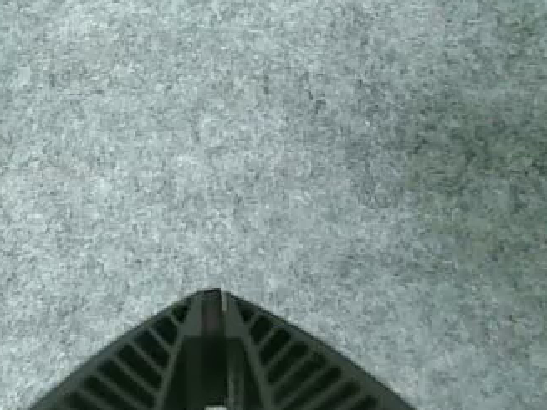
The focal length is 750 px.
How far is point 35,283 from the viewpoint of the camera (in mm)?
250

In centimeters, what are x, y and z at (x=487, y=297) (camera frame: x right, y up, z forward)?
(6.6, -2.8, 23.5)

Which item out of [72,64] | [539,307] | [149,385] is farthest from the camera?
[72,64]

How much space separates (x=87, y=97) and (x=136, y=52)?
0.022 metres

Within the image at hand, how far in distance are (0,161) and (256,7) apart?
0.101 m

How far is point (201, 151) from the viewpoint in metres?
0.249

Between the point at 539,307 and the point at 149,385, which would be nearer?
the point at 149,385

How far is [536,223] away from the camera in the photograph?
23.6 cm

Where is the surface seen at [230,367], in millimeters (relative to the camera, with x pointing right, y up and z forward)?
(-7, -26, 122)

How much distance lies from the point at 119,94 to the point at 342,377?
170mm

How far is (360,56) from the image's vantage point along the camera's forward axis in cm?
24.6

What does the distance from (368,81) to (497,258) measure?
69 millimetres

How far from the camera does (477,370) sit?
0.233m

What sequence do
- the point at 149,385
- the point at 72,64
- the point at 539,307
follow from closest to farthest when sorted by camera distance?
the point at 149,385
the point at 539,307
the point at 72,64

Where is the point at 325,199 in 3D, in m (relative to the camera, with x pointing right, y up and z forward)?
(0.017, 0.002, 0.243)

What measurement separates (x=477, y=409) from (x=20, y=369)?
145 millimetres

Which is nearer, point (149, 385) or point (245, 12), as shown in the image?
point (149, 385)

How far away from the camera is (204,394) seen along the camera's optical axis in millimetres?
122

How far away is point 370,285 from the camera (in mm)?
239

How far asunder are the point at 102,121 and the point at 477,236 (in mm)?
128

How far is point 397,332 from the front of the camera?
0.777 ft

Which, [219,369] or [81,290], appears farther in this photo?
[81,290]

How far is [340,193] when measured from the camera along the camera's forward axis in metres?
0.243
